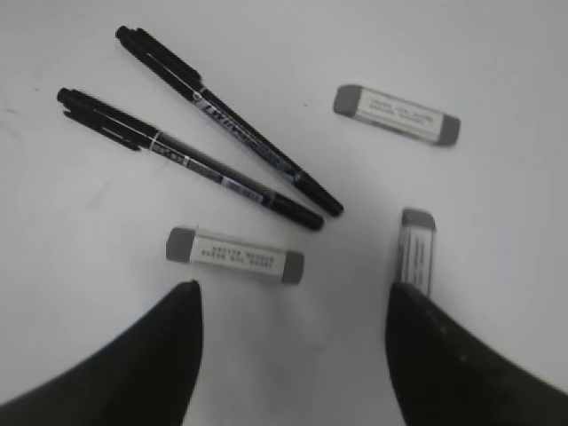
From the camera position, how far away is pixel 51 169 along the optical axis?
0.21 meters

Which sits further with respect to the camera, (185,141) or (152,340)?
(185,141)

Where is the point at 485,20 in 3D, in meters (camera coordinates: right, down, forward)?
(0.110, -0.096, 0.240)

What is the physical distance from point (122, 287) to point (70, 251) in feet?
0.10

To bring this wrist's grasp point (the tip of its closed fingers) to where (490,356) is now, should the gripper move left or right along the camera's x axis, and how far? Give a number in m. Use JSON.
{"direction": "right", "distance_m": 0.036}

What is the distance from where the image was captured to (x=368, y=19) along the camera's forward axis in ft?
0.76

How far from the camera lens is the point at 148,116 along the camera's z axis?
21.4 cm

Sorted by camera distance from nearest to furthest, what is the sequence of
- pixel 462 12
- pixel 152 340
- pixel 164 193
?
pixel 152 340 < pixel 164 193 < pixel 462 12

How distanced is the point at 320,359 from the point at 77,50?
7.54 inches

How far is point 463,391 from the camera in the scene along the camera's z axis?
0.07 m

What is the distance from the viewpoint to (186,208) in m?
0.21

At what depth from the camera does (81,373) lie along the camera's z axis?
7.6cm

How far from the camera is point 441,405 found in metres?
0.08

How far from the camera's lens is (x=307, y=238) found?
0.22 m

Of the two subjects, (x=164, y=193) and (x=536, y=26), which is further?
(x=536, y=26)

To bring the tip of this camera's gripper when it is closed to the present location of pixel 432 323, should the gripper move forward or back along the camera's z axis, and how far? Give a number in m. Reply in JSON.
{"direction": "back", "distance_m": 0.027}

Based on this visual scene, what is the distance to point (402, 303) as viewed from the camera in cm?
10.4

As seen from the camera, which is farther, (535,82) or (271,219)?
(535,82)

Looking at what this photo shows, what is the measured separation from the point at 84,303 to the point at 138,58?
11.8cm

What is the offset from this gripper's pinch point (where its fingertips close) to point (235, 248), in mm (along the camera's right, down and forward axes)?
(-26, -11, 92)

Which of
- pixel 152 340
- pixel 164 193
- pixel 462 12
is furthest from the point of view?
pixel 462 12

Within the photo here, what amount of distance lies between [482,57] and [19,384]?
279 mm

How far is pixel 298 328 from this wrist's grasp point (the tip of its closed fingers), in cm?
9.8

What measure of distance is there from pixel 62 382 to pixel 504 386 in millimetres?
72

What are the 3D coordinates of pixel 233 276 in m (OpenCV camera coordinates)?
(-0.024, 0.038, 0.212)

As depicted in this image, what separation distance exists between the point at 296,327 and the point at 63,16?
0.622 ft

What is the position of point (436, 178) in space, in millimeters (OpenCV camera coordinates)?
(80, -10, 229)
